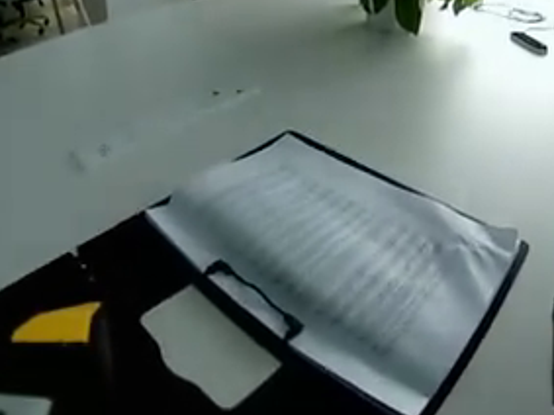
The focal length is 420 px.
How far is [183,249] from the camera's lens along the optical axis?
0.363 meters

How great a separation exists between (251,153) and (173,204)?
0.129m

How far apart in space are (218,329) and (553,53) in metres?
0.945

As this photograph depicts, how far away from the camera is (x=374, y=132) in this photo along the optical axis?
1.709 feet

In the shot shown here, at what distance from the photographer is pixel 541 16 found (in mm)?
1045

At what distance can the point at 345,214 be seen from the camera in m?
0.393

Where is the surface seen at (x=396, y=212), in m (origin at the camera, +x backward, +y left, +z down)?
(-0.393, -0.115, 0.007)

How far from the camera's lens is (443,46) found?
775 millimetres

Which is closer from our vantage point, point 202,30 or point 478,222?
point 478,222

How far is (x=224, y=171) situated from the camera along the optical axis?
442 millimetres

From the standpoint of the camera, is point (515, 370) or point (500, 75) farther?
point (500, 75)

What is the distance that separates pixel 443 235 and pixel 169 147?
13.18 inches

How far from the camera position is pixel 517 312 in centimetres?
30.1

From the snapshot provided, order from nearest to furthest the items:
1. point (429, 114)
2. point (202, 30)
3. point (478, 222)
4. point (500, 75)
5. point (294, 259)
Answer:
point (294, 259)
point (478, 222)
point (429, 114)
point (500, 75)
point (202, 30)

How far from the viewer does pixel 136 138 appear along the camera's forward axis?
52.0 centimetres

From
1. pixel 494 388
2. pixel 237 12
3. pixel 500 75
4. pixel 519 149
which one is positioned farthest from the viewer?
pixel 237 12

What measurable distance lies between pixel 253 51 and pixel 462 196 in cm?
49.8

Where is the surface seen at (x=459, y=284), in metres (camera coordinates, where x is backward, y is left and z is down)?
(-0.318, -0.148, 0.070)

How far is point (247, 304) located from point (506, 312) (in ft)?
0.694

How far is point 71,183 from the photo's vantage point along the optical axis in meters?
0.448

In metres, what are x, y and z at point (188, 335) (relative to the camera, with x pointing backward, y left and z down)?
(-0.304, 0.069, 0.100)

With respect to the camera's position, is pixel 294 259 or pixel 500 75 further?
pixel 500 75

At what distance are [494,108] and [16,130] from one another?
0.743 meters
